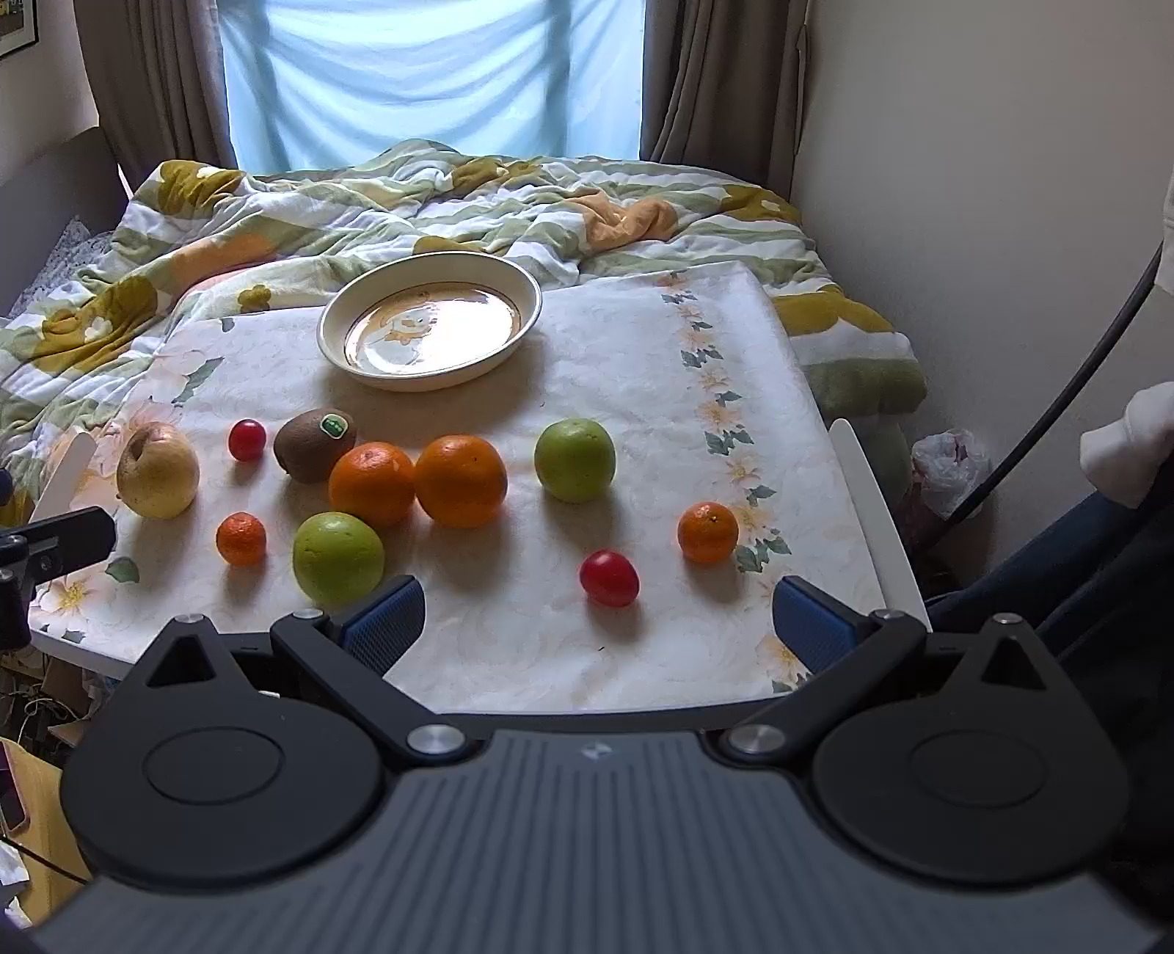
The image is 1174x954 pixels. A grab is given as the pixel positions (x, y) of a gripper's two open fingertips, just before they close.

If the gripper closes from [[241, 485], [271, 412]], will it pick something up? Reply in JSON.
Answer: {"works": true}

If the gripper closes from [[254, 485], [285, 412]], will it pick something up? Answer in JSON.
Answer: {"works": false, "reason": "slips"}

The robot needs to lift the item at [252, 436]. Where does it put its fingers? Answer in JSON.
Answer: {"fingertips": [[221, 455], [281, 431]]}

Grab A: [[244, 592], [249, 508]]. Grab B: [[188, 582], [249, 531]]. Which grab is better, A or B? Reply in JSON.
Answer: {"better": "A", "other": "finger_hits_object"}

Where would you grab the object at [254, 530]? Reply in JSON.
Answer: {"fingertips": [[217, 575], [279, 521]]}

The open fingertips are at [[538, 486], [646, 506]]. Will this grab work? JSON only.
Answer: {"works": false, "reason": "slips"}

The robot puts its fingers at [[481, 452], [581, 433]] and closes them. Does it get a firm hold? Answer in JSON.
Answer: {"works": false, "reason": "slips"}

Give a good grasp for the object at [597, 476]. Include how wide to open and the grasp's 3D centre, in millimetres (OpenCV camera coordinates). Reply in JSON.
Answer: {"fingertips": [[520, 467], [627, 478]], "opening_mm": 68, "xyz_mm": [-12, 14, 348]}

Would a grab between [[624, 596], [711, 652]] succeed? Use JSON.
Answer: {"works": false, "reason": "finger_hits_object"}

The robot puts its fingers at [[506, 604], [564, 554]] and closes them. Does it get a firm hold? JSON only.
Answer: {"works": false, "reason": "misses"}

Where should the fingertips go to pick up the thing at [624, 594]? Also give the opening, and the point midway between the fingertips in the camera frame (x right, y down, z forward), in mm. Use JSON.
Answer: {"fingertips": [[576, 622], [633, 550]], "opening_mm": 58, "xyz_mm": [7, 75, 305]}

